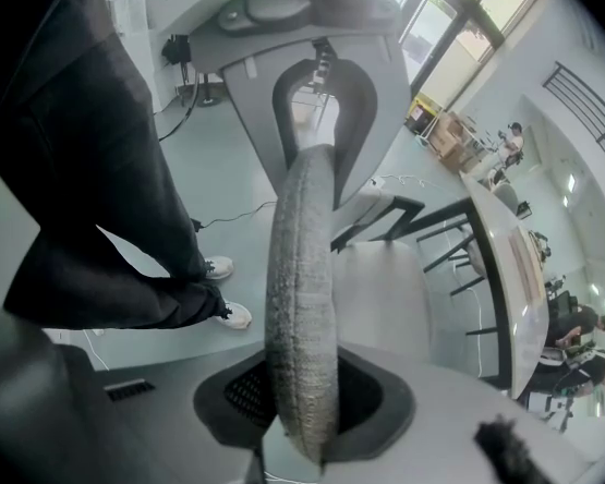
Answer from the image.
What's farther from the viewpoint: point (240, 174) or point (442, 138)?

Point (442, 138)

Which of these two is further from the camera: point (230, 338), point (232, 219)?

Point (232, 219)

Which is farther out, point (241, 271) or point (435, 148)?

Point (435, 148)

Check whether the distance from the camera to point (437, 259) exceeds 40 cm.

Yes

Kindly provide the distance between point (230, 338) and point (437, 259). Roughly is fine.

Around 132 cm

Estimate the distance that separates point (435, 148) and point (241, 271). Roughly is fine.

Around 359 cm

